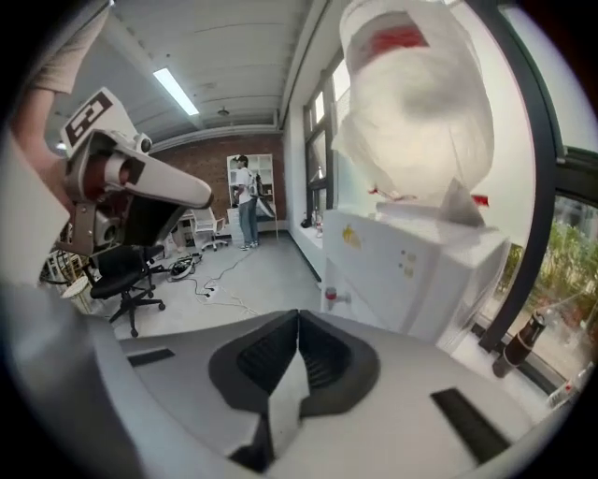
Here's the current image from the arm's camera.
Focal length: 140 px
For this photo, is pixel (216, 281) or pixel (273, 244) closer to the camera?
Pixel (216, 281).
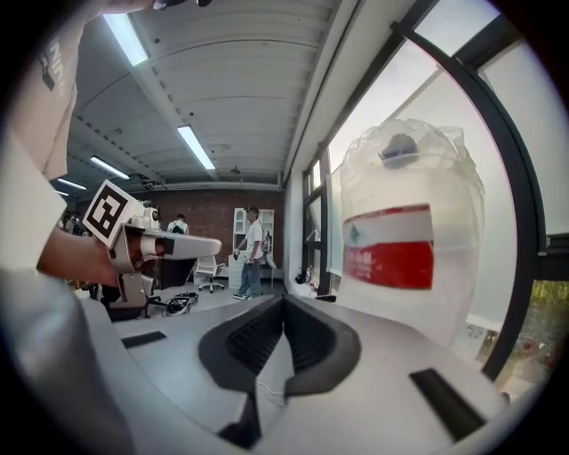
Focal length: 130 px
For this photo, is pixel (187, 218) or pixel (348, 114) closer to the camera?
Pixel (348, 114).
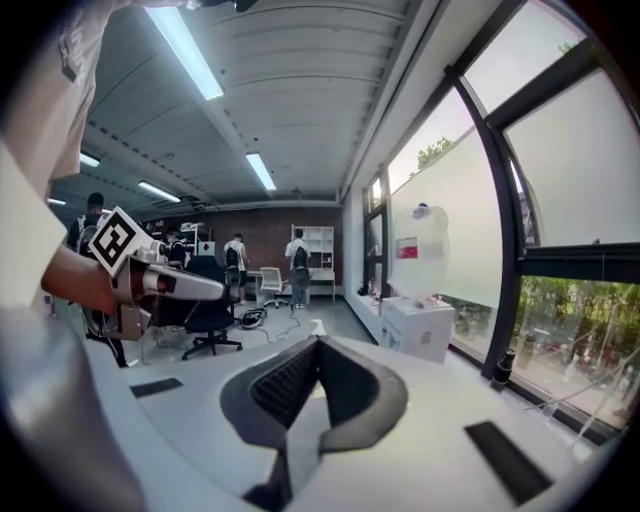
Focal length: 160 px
For this photo, is pixel (372, 314) or pixel (256, 178) closer to the camera?
Pixel (372, 314).
